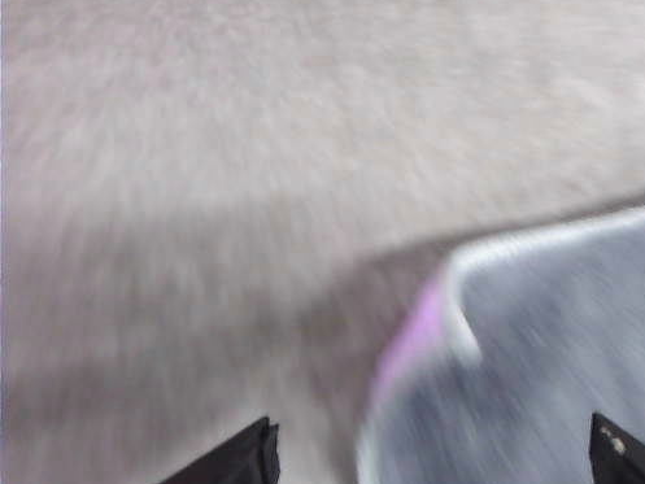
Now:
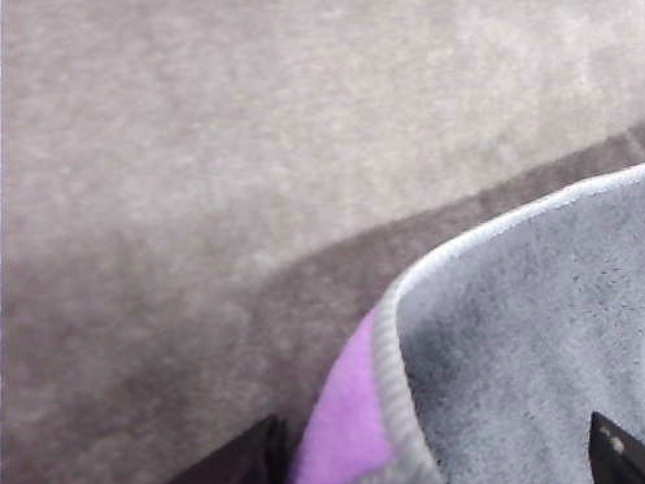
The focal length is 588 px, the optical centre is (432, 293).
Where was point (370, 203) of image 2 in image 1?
[473, 213]
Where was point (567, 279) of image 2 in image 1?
[635, 293]
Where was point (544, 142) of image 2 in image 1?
[618, 178]
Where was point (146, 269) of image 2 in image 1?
[313, 242]
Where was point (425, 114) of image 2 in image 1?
[520, 149]
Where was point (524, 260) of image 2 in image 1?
[597, 272]
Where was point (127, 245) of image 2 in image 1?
[303, 224]
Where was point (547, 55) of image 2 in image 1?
[623, 109]
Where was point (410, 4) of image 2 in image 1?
[513, 65]
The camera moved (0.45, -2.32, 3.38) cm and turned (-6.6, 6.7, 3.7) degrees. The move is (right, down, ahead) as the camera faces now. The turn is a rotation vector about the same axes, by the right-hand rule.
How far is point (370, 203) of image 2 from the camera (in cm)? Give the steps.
Match in image 1: (473, 213)
Lens distortion: small
Without the rotation = (473, 213) rotated by (6.6, -6.7, -3.7) degrees = (397, 142)
Disparity in y = 142 - 203 = -61 px
Pixels from centre = 142 - 293 = -151 px
Depth = (focal length * move down - pixels from centre * move ahead) / disparity = (588 * (-2.32) - (-151) * 3.38) / (-61) = (-1364.16 - (-510.38)) / (-61) = -853.78 / (-61) = 14.0 cm
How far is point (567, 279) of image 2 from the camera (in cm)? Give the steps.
Match in image 1: (635, 293)
Lens distortion: small
Without the rotation = (635, 293) rotated by (6.6, -6.7, -3.7) degrees = (559, 215)
Disparity in y = 215 - 279 = -64 px
Pixels from centre = 215 - 293 = -78 px
Depth = (focal length * move down - pixels from centre * move ahead) / disparity = (588 * (-2.32) - (-78) * 3.38) / (-64) = (-1364.16 - (-263.64)) / (-64) = -1100.52 / (-64) = 17.2 cm
